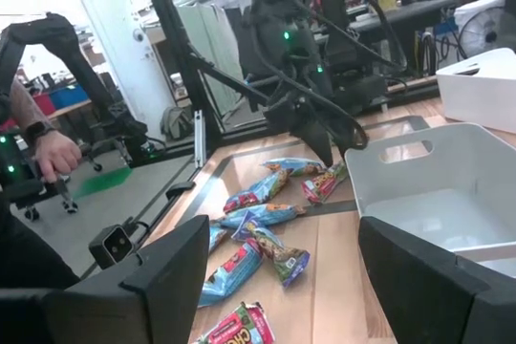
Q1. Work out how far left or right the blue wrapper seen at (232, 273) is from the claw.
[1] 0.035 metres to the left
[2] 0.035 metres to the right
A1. 1

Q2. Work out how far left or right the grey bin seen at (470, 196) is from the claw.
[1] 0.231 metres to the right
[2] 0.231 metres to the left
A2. 1

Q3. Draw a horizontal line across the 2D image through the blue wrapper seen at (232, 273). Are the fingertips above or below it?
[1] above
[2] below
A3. 1

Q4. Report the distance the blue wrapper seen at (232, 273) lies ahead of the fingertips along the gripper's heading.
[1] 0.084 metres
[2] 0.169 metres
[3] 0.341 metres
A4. 2

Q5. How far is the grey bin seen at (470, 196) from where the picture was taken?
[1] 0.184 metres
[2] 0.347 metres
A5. 2

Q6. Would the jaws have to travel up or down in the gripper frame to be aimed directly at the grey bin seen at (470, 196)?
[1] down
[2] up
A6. 1

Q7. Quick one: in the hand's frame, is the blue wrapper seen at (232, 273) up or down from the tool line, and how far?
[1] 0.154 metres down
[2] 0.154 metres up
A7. 1

